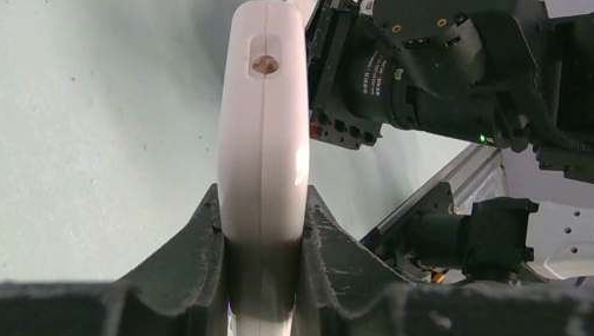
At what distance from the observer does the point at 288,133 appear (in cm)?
8.8

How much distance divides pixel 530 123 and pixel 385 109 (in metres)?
0.090

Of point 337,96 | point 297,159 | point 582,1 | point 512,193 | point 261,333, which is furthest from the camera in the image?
point 512,193

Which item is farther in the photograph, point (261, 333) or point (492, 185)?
point (492, 185)

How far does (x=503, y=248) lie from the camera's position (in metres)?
0.514

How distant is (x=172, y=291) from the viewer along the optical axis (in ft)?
0.246

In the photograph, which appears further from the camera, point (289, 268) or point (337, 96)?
point (337, 96)

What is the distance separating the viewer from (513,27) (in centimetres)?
22.2

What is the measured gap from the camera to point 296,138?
0.089m

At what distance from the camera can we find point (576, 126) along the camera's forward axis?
0.859ft

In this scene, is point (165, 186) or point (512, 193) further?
point (512, 193)

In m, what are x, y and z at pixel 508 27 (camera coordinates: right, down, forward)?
(0.093, -0.062, 0.223)

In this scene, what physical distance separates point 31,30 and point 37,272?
14.5cm

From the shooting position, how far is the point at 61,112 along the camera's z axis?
1.002ft

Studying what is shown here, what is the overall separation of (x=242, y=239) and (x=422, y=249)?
1.719ft

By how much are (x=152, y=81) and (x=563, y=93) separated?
259 mm

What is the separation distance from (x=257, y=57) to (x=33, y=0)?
0.851 ft

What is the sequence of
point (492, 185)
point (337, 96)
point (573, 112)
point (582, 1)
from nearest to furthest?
point (573, 112) < point (337, 96) < point (582, 1) < point (492, 185)

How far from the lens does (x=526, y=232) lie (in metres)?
0.506

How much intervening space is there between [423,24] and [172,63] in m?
0.204

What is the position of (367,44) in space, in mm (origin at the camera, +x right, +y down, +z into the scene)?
(47, -84, 339)

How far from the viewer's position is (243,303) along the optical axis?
107mm

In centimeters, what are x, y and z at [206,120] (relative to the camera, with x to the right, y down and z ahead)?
(-7.1, -3.7, 39.2)
